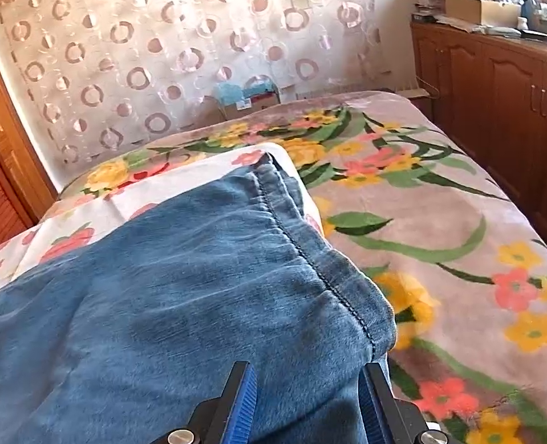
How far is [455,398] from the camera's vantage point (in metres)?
0.31

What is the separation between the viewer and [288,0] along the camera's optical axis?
5.218ft

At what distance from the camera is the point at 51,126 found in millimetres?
1874

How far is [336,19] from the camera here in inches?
64.14

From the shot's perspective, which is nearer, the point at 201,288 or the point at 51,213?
the point at 201,288

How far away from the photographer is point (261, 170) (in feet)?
0.92

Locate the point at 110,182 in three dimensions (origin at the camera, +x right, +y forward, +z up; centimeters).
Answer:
(-58.9, 118.5, 16.1)

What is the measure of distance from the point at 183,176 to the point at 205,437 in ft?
1.02

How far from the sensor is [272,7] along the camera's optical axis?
162.0 centimetres

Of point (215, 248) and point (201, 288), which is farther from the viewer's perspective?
point (215, 248)

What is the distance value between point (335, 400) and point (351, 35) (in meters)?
1.94

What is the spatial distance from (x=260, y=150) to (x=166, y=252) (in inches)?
7.68

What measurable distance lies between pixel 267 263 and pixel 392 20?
194.9cm

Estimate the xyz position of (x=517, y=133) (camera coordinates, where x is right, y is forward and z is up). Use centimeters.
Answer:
(85.0, 101.8, 36.0)

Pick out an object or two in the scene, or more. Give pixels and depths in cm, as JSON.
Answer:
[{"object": "flowered blanket", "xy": [481, 237], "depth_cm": 50.9}]

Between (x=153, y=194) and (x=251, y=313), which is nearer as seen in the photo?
(x=251, y=313)

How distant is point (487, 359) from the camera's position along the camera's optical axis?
1.104 ft

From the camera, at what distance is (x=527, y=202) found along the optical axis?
1.05 m
